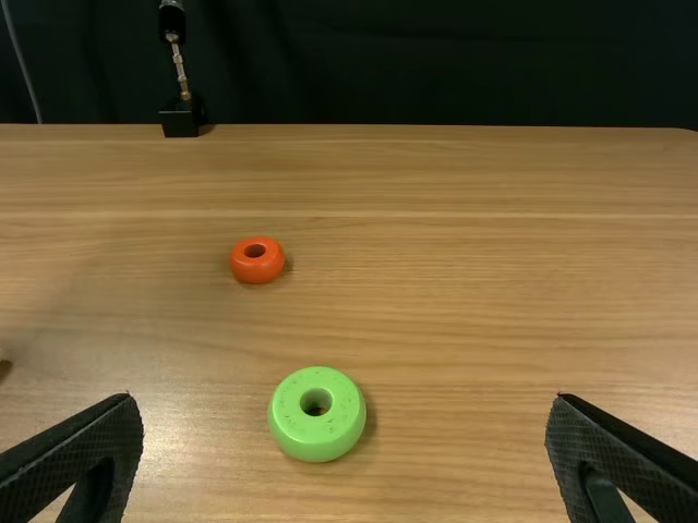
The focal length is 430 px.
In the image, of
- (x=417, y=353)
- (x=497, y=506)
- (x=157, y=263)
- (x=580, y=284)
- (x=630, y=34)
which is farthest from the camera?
(x=630, y=34)

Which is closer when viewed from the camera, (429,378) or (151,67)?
(429,378)

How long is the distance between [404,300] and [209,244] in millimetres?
178

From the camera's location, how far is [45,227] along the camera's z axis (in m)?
0.40

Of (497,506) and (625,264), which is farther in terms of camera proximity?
(625,264)

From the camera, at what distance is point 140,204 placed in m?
0.43

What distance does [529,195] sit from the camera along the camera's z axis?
436 mm

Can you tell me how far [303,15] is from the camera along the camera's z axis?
2.016ft

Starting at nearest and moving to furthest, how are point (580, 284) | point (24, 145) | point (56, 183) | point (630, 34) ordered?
point (580, 284)
point (56, 183)
point (24, 145)
point (630, 34)

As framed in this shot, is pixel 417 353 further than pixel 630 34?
No

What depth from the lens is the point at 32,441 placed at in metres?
0.07

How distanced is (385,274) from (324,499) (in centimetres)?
17.7

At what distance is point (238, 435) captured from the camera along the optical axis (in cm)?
23.4

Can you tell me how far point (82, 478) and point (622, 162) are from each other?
58.4 centimetres

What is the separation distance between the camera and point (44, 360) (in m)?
0.28

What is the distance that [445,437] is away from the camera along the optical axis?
232mm

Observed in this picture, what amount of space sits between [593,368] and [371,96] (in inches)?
21.11

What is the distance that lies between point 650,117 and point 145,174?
0.73 meters

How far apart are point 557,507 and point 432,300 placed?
0.493 feet

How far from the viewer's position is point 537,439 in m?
0.23

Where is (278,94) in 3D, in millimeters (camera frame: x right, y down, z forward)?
(-103, -275, 683)

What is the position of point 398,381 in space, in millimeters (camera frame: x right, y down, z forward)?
(35, 73, 261)

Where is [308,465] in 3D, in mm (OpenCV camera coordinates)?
(-18, 106, 221)
